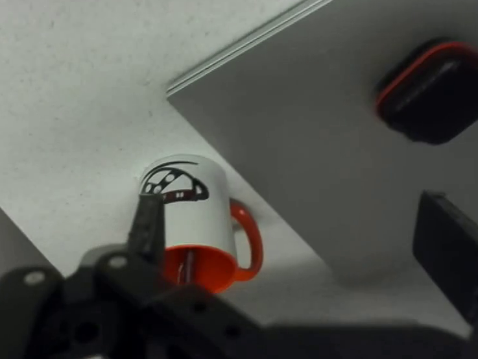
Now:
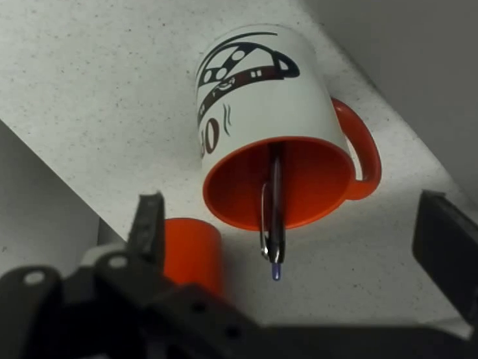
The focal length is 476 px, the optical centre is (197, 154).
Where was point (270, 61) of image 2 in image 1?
[190, 186]
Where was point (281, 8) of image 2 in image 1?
[202, 146]
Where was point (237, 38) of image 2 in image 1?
[171, 164]
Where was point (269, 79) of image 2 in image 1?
[187, 200]
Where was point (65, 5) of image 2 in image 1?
[53, 133]
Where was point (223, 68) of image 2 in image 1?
[159, 185]
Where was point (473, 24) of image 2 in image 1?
[326, 169]
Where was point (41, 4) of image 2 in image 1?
[36, 130]
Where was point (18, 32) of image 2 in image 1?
[16, 145]
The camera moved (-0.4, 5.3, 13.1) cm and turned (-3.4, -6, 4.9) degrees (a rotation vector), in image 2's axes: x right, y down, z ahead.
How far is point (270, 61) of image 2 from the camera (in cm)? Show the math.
In image 1: (190, 186)
Lens distortion: small
Without the rotation = (190, 186) rotated by (3.4, 6, -4.9) degrees = (241, 156)
Shift in y = 156 - 61 = 95 px
Pixels from centre = 156 - 154 = 2 px
Depth = (focal length · move down - pixels from centre · move ahead) / shift = (476 · 5.3 - 2 · 13.1) / 95 = (2522.8 - 26.2) / 95 = 2496.6 / 95 = 26.3 cm
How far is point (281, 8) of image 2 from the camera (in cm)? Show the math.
In image 1: (202, 146)
Lens distortion: small
Without the rotation = (202, 146) rotated by (3.4, 6, -4.9) degrees = (250, 115)
Shift in y = 115 - 8 = 107 px
Pixels from centre = 115 - 154 = -39 px
Depth = (focal length · move down - pixels from centre · move ahead) / shift = (476 · 5.3 - (-39) · 13.1) / 107 = (2522.8 - (-510.9)) / 107 = 3033.7 / 107 = 28.4 cm
